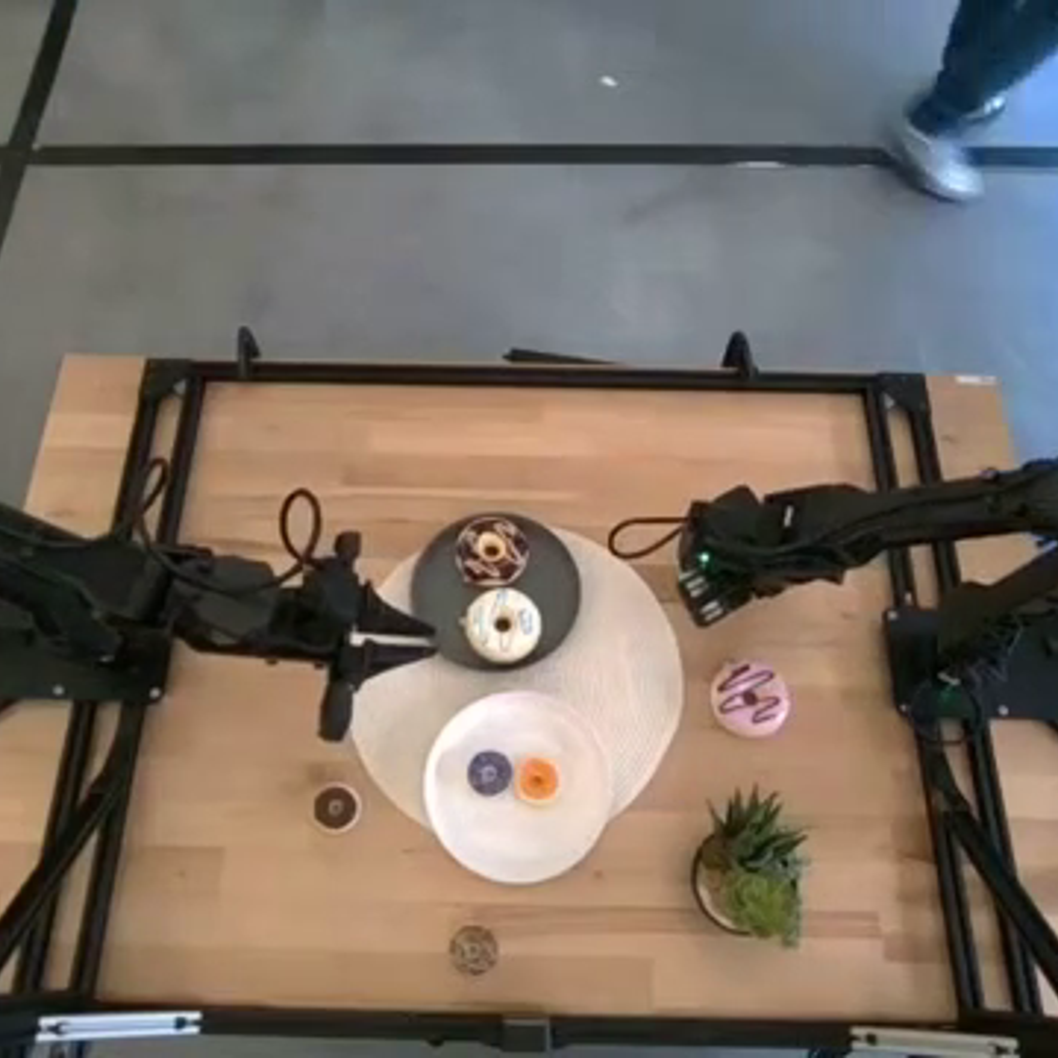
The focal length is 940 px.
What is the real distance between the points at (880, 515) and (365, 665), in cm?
45.0
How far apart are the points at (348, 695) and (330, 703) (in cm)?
1.6
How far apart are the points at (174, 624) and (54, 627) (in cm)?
23.3
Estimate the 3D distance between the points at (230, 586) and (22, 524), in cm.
18.1
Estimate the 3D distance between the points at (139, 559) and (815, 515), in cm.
57.5
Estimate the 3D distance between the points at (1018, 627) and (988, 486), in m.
0.217
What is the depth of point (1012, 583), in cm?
85.1
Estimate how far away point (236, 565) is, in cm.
71.3
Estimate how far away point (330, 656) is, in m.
0.801
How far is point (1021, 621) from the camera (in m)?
0.861
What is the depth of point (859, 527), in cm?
79.2
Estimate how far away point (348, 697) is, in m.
0.764
